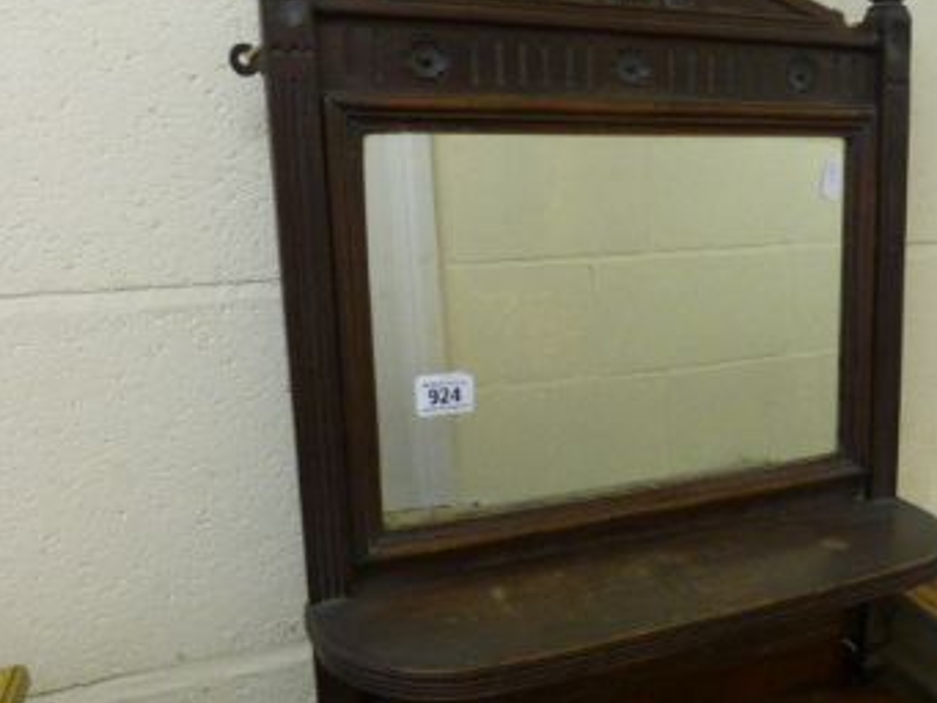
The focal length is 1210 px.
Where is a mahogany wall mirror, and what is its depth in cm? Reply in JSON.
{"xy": [578, 319], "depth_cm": 90.8}
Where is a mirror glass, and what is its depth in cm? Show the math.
Location: (597, 314)
Edge pixels: (377, 347), (839, 270)
Apparent span = sqrt((839 - 377)**2 + (347 - 270)**2) = 468 px
Physical span ~ 35.3 cm
Depth = focal length * physical span / apparent span = 1210 * 35.3 / 468 = 91.3 cm
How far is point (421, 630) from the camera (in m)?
0.808
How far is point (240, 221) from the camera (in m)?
0.859
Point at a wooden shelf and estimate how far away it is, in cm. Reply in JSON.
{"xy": [622, 597], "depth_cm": 85.3}
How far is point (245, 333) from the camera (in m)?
0.877
